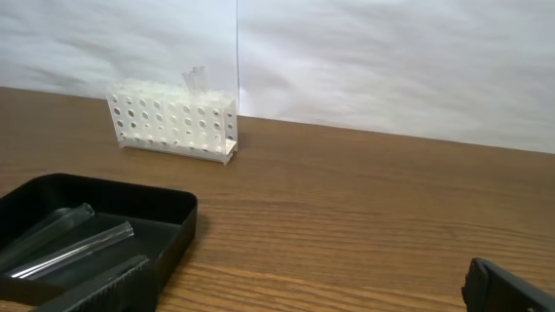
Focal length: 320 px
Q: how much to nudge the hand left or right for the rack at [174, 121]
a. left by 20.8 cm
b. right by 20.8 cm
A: a
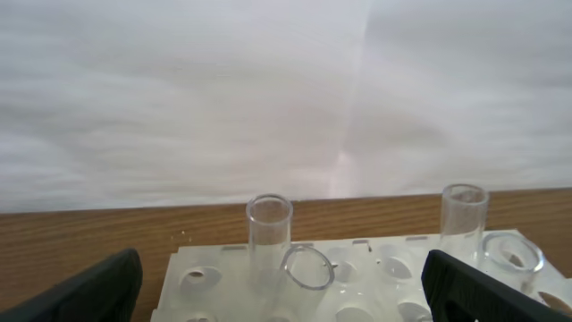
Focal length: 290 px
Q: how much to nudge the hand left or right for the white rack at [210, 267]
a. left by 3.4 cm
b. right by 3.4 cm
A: a
